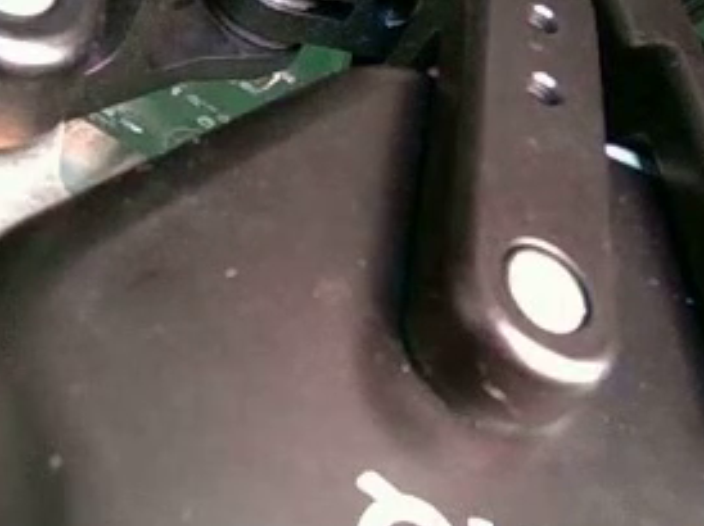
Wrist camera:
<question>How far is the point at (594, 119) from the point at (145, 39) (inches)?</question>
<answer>1.7 inches</answer>
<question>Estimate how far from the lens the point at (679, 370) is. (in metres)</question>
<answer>0.071 metres</answer>
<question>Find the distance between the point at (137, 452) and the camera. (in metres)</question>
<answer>0.053 metres</answer>
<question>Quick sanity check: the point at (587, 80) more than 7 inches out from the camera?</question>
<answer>No</answer>
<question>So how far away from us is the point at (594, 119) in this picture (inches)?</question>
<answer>3.0 inches</answer>
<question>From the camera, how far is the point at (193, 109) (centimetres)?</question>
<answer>23.9 centimetres</answer>
